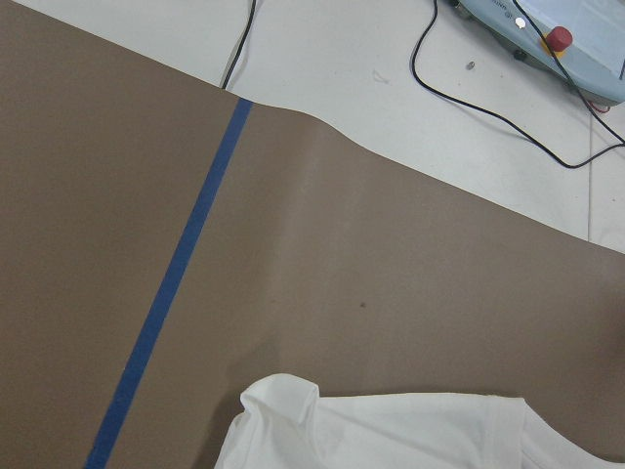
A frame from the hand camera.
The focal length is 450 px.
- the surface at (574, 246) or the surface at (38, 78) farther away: the surface at (574, 246)
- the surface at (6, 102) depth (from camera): 28 centimetres
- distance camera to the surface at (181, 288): 27 centimetres
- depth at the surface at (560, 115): 58 centimetres
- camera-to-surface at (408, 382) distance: 29 centimetres
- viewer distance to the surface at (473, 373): 31 centimetres
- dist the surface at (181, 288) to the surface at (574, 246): 31 centimetres
